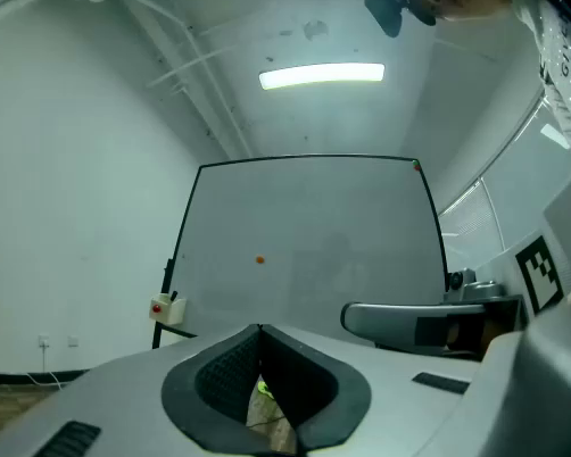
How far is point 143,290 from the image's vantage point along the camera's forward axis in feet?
4.85

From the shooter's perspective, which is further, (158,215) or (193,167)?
(193,167)

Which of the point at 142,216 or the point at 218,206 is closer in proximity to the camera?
the point at 218,206

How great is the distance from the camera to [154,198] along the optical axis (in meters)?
1.70

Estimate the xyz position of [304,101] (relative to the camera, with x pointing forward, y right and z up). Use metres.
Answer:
(2.379, 0.340, 1.956)

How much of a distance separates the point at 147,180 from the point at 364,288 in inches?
89.55

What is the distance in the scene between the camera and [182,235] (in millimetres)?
807

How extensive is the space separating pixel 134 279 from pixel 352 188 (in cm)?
216.0

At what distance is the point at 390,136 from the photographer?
2775 millimetres

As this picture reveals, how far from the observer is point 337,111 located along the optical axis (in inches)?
98.38

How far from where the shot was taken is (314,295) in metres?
0.65

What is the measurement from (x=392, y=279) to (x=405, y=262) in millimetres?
97

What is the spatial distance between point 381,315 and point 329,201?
73.7cm

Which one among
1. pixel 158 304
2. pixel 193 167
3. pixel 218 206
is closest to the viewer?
pixel 158 304

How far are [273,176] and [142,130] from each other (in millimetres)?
1877

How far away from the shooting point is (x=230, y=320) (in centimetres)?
62.6

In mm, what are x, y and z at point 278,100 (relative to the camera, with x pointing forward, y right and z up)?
(2367, -56, 1988)

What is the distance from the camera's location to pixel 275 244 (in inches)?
29.26

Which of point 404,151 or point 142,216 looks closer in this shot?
point 142,216

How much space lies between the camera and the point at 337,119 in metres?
2.63

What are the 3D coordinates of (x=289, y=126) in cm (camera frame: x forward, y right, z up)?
(281.1, 10.8, 177.6)

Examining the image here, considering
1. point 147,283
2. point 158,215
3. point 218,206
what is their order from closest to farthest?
point 218,206, point 147,283, point 158,215

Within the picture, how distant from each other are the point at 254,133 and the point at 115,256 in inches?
113.98
